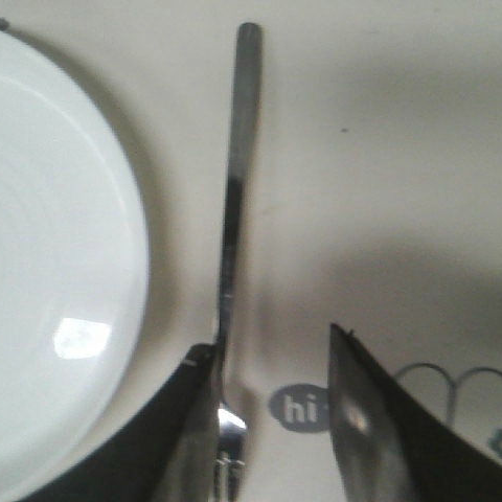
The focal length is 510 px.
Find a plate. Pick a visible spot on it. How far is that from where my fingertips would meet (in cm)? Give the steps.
Where the fingertips would meet: pixel (280, 380), depth: about 11.7 cm
Plate: pixel (42, 241), depth: about 19.4 cm
Forward = object depth - fingertip depth = 19.4 - 11.7 = 7.7 cm
Right of the fingertips: about -8.7 cm
Down from the fingertips: about -3.1 cm
Straight-line distance = sqrt(forward^2 + right^2 + down^2) = sqrt(7.7^2 + (-8.7)^2 + (-3.1)^2) = 12.0 cm
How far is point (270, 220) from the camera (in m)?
0.192
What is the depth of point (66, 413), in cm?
19.0
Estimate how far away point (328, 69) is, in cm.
19.1
